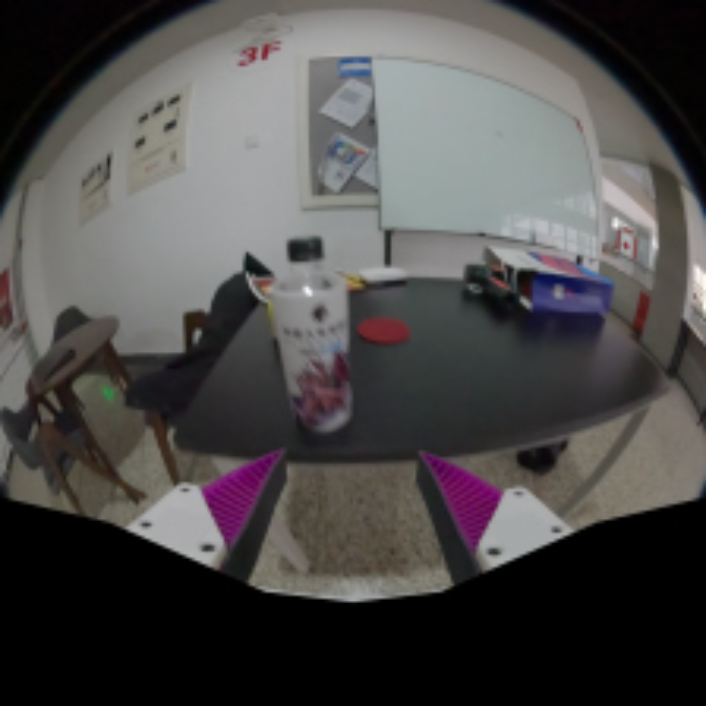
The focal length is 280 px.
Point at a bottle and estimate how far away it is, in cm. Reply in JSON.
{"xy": [310, 304], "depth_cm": 21.2}
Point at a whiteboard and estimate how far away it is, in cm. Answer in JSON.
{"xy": [458, 149], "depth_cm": 81.6}
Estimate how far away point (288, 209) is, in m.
1.318
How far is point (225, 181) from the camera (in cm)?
120.5
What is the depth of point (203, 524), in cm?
7.2
